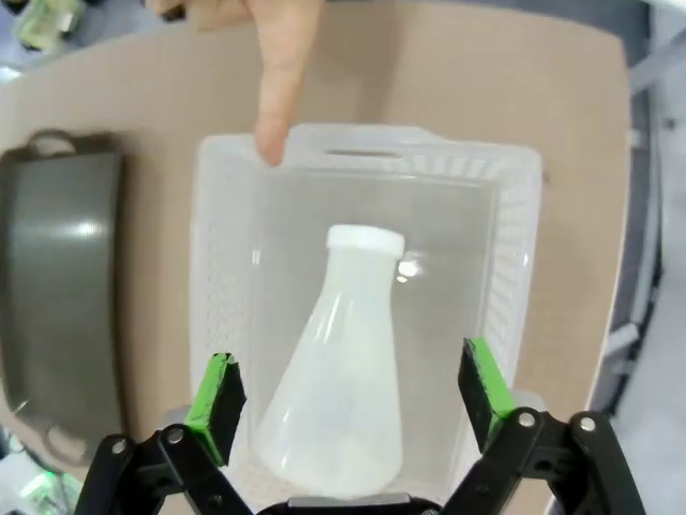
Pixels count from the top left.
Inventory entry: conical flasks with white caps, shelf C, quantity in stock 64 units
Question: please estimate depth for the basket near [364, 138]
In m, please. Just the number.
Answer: 0.218

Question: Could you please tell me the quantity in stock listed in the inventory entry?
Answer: 64 units

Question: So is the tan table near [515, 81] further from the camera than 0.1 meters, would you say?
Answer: Yes

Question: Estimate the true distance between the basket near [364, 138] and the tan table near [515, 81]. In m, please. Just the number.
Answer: 0.145

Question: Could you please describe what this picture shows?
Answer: A gripper with green-marked fingers is positioned over a white plastic basket holding a white conical flask, with a dark tray to the left and a person's hand pointing from above.

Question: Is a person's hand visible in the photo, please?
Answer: Yes, it is.

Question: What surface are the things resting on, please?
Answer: They are on a tan tabletop.

